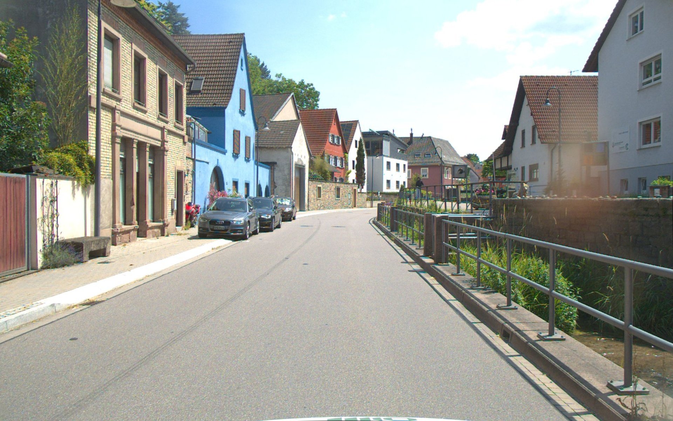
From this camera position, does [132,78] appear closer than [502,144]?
Yes

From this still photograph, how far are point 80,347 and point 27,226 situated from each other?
6970 millimetres

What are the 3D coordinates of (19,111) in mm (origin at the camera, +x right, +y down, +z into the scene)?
(-7579, -2146, 13291)

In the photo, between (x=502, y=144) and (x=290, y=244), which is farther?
(x=502, y=144)

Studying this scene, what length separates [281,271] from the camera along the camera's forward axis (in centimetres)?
1254

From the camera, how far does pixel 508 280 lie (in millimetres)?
9413

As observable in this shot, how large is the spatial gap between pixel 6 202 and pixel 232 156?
24744 mm

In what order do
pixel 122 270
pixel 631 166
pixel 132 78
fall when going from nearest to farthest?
1. pixel 122 270
2. pixel 132 78
3. pixel 631 166

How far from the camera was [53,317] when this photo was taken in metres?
7.57

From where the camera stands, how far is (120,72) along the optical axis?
17.1 metres

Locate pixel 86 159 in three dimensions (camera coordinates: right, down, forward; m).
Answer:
(-6.58, -1.17, 14.55)

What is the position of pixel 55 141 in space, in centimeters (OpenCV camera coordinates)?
(-755, -165, 1491)

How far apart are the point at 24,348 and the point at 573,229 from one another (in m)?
9.87

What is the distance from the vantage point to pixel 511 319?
288 inches

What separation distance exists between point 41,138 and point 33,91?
2.67 m

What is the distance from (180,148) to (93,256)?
10.3 metres

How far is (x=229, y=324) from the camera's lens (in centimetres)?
726

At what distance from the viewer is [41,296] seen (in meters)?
8.54

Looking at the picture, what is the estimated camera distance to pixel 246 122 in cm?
3960

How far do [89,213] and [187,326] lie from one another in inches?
361

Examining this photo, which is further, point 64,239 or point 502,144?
point 502,144

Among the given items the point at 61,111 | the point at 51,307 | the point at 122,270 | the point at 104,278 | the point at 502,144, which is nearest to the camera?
the point at 51,307

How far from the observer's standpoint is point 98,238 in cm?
1473
